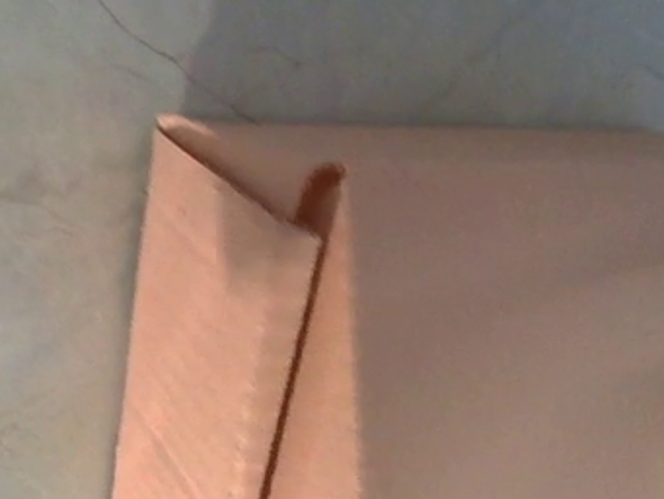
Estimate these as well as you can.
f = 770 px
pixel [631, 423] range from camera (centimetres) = 14.2
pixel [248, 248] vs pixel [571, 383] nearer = pixel [248, 248]
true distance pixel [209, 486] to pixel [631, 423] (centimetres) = 7.7
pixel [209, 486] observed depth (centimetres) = 11.3
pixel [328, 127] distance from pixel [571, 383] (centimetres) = 6.1
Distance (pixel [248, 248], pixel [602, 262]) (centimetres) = 6.4
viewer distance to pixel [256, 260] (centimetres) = 10.0
